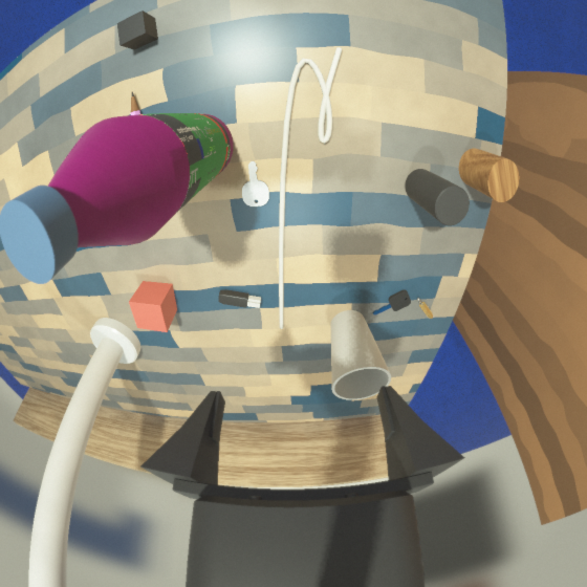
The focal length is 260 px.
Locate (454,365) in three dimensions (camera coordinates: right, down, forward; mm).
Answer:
(1143, 510, 1578)

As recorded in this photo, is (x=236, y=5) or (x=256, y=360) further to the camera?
(x=256, y=360)

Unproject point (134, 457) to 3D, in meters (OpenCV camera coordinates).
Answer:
(-0.390, 0.403, 0.474)

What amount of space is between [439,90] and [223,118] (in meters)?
0.205

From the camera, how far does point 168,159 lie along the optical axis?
0.303ft

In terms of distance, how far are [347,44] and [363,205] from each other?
6.32 inches

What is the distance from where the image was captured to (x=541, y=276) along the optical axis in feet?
1.226

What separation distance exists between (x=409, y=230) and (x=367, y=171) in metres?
0.082

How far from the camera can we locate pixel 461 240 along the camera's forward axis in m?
0.268

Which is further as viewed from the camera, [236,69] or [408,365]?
[408,365]

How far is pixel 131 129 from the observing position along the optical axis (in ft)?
0.257

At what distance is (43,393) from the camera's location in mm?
576

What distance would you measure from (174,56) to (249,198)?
163mm

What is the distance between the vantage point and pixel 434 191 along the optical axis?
181 mm

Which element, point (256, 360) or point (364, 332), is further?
point (256, 360)

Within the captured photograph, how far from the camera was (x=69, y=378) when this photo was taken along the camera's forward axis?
0.459m

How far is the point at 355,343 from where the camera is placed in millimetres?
277
